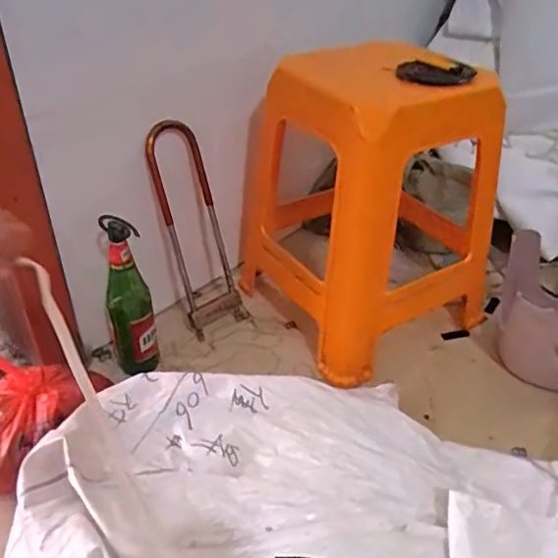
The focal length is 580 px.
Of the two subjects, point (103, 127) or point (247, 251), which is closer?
point (103, 127)

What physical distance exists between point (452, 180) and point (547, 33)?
37.9 cm

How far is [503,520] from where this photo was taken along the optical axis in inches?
27.77

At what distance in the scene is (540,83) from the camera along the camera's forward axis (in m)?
1.335

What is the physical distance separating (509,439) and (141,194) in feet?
2.546

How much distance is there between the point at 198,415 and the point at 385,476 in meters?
0.259

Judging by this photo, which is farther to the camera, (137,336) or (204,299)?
(204,299)

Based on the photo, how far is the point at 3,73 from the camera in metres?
0.596

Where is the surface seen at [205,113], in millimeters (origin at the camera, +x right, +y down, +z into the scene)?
(-126, -284, 992)

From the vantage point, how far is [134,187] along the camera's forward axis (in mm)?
1075

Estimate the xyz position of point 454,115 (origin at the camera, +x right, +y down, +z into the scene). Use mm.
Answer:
(257, -239, 846)

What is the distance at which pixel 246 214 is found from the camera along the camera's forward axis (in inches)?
47.21

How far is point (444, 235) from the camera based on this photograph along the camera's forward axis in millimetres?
1342

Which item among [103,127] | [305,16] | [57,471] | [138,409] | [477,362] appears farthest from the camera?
[305,16]

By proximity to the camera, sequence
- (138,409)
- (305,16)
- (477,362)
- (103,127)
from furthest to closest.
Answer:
(305,16)
(477,362)
(103,127)
(138,409)

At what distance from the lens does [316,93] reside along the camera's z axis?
3.639 ft

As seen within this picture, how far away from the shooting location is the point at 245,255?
124.3cm

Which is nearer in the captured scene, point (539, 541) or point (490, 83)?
point (539, 541)

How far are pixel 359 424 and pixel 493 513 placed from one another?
19.2 centimetres

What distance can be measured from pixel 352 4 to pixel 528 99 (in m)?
0.469

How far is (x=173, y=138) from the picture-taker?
3.309 ft

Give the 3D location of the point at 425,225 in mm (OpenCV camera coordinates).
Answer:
(337, -123, 1328)

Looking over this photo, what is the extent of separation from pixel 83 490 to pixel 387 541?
14.14 inches
